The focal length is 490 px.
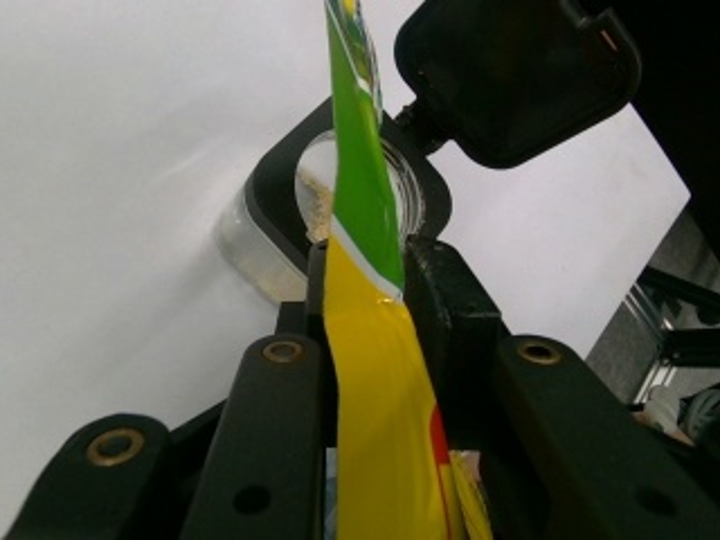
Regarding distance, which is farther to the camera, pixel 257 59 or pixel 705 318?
pixel 705 318

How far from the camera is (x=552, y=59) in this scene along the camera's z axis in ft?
0.563

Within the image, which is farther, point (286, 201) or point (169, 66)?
point (169, 66)

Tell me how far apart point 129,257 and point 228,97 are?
103 millimetres

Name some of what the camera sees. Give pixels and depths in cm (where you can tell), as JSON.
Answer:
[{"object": "jar", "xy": [318, 187], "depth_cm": 19.7}, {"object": "yellow-green pouch", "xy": [367, 338]}]

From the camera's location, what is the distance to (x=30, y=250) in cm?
21.0

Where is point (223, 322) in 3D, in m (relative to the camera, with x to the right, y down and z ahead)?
(-0.070, 0.027, 0.245)

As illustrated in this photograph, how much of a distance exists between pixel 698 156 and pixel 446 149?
1.185 metres

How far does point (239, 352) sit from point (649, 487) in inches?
8.53

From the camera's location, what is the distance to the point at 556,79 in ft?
0.575

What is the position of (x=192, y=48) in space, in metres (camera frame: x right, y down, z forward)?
(-0.091, -0.120, 0.259)

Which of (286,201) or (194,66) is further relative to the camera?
(194,66)

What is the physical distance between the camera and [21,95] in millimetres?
218

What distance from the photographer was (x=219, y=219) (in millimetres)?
252

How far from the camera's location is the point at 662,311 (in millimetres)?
1459

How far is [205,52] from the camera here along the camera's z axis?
262 millimetres

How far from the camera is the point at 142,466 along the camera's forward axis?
54mm
